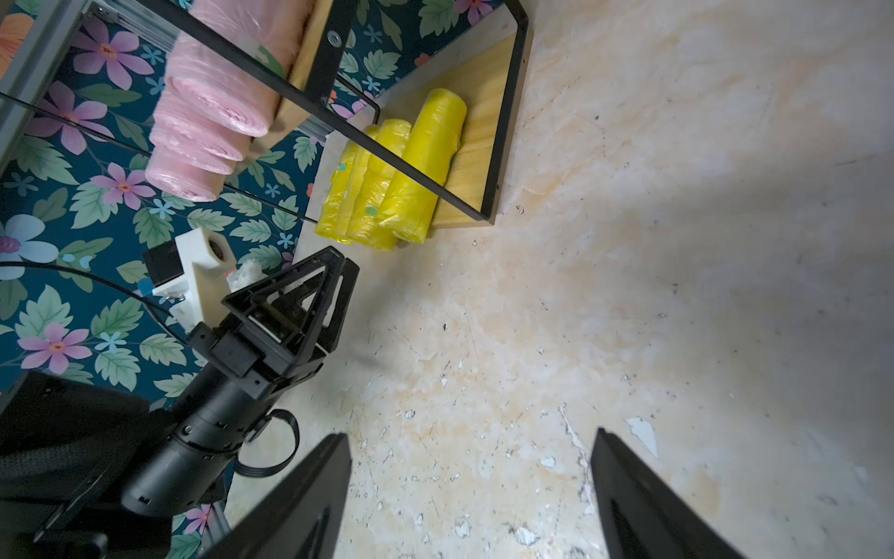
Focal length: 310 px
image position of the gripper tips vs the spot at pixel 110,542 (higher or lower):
higher
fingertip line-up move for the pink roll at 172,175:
left by 9.9 in, then up by 1.5 in
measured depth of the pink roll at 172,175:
10.6 in
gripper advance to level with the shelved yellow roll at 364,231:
10.1 in
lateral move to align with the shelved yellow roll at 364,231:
left by 4.2 in
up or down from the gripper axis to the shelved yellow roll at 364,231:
down
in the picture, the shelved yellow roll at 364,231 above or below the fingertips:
above
